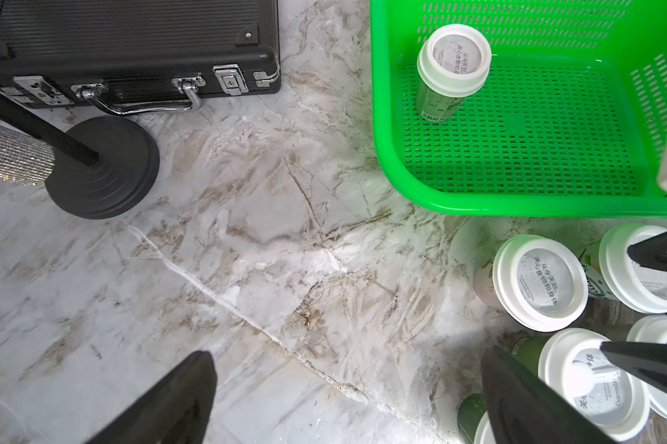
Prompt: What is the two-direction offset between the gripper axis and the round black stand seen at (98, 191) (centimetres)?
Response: left by 25.6 cm, down by 3.5 cm

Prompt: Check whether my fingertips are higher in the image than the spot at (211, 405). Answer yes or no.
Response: yes

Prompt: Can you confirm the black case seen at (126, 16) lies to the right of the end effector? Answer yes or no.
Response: no

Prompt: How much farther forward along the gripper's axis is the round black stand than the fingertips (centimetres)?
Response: 20.2 cm

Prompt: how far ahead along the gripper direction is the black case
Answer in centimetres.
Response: 29.0 cm

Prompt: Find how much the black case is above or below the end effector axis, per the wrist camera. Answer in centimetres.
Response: up by 11.6 cm

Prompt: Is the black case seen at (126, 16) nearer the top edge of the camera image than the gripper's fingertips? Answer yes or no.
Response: yes

